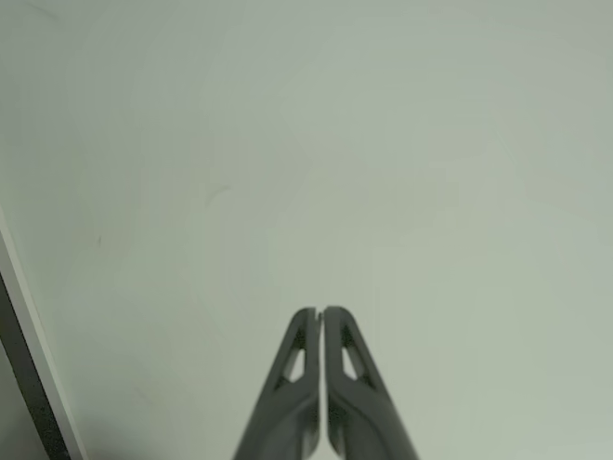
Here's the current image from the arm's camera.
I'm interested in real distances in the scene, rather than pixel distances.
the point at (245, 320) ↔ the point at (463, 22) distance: 18.7 in
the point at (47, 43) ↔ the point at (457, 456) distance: 34.4 in
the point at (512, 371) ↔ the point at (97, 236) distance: 25.8 in
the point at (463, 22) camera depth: 20.5 in
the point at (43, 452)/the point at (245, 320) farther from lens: the point at (43, 452)
